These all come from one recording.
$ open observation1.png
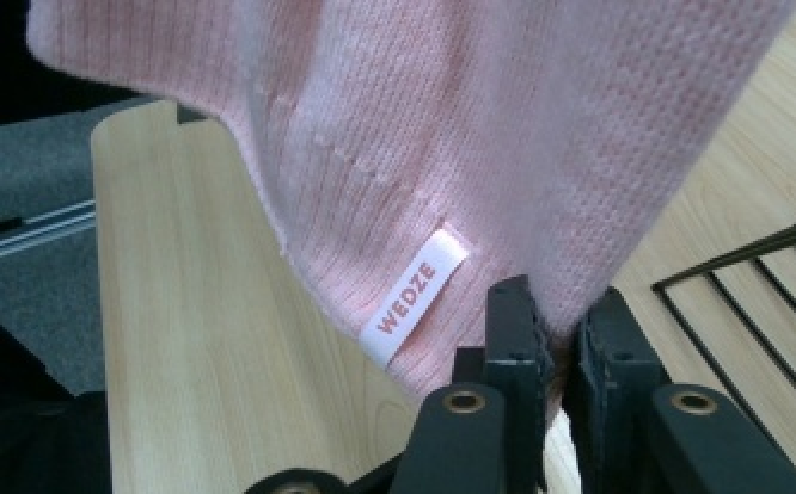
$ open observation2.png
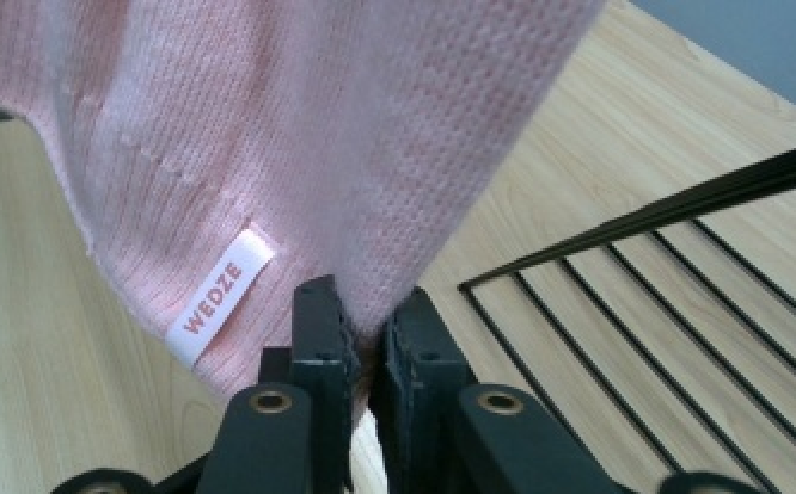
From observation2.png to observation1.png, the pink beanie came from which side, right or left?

left

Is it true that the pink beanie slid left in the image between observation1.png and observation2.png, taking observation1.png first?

yes

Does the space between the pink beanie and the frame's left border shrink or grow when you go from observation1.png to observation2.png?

shrink

